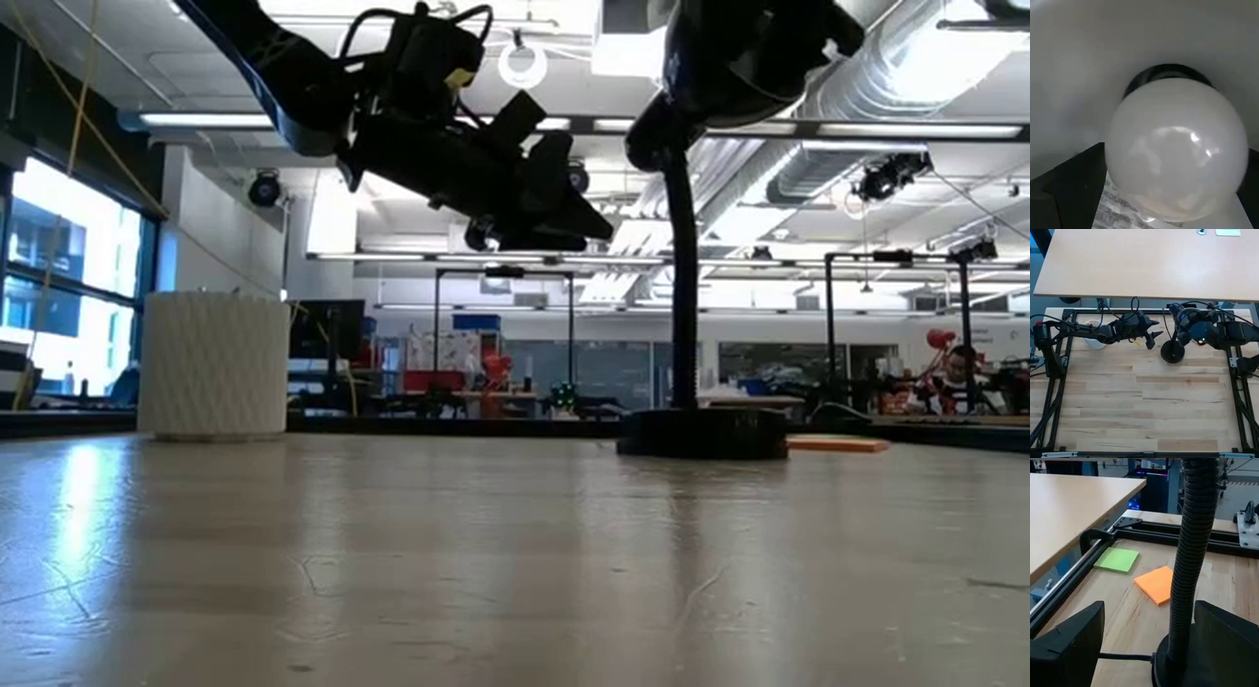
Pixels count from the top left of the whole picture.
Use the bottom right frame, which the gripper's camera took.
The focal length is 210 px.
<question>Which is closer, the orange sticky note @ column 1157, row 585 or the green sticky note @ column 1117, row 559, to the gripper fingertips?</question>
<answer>The orange sticky note</answer>
